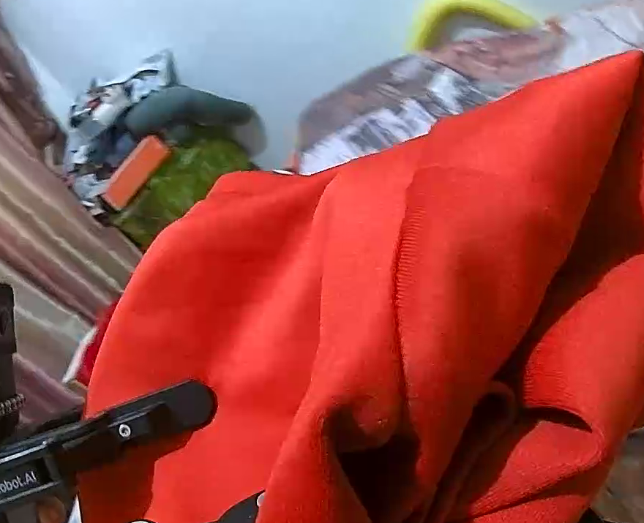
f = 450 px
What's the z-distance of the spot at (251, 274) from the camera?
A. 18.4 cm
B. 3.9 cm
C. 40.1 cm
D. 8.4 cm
A
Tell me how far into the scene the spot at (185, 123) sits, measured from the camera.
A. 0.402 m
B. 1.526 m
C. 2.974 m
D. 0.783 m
B
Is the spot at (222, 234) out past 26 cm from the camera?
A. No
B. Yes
A
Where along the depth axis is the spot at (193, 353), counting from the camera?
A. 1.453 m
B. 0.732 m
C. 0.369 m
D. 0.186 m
D
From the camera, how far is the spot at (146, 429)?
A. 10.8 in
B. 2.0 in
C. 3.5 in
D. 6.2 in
D
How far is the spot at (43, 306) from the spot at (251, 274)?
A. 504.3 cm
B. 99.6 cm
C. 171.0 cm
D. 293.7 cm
C
